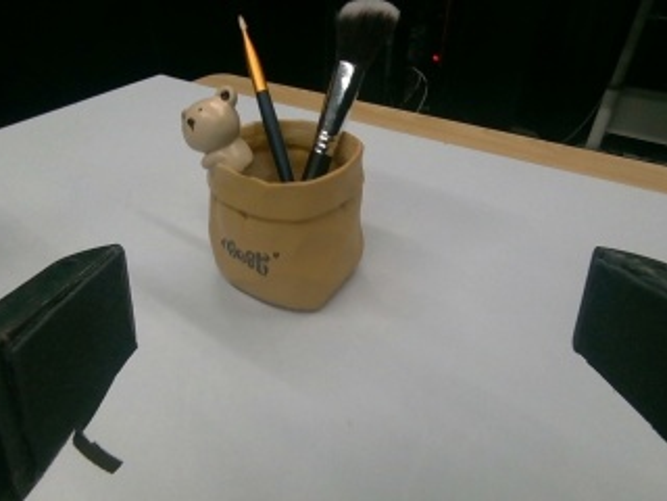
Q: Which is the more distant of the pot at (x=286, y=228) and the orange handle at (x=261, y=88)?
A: The orange handle.
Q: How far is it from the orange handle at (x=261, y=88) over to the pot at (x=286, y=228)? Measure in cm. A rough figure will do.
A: 9 centimetres.
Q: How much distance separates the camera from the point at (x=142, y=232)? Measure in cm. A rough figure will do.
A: 30 centimetres.
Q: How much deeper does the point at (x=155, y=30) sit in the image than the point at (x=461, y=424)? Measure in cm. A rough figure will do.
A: 109 centimetres.
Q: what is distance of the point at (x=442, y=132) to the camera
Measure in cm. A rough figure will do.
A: 46 centimetres.
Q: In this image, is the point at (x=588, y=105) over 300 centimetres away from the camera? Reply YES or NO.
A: NO.
